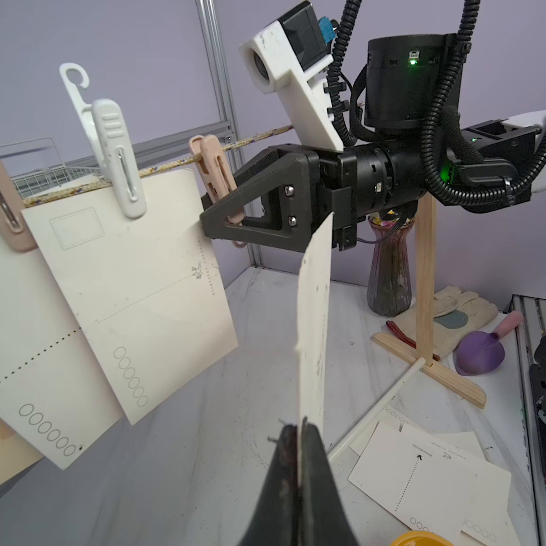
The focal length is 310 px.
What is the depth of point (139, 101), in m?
0.603
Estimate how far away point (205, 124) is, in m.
0.769
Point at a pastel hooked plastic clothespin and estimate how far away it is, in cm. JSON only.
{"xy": [99, 116], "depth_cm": 15.4}
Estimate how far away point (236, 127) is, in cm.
83.7
